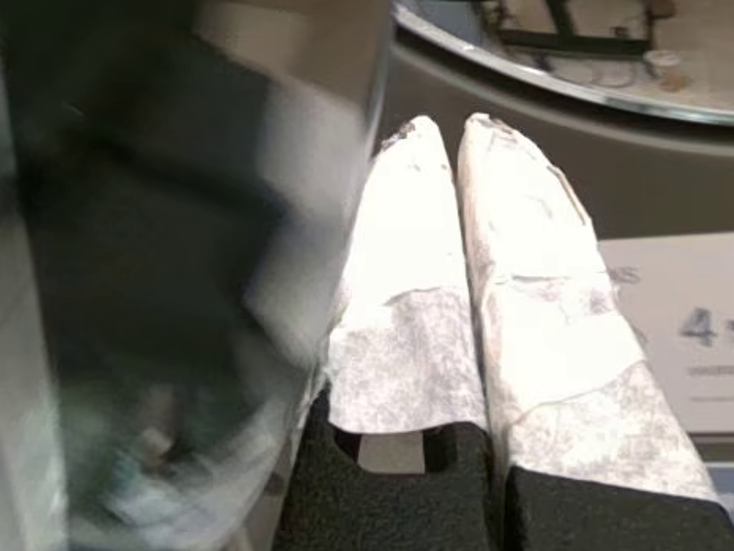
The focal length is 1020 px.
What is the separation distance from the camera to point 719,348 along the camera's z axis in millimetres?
434

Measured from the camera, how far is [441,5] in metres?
0.386

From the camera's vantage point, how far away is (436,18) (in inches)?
15.34

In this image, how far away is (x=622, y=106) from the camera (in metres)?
0.391

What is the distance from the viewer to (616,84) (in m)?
0.387

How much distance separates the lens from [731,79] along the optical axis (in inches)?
14.81

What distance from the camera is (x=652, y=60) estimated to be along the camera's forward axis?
379mm

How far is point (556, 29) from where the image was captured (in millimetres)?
381
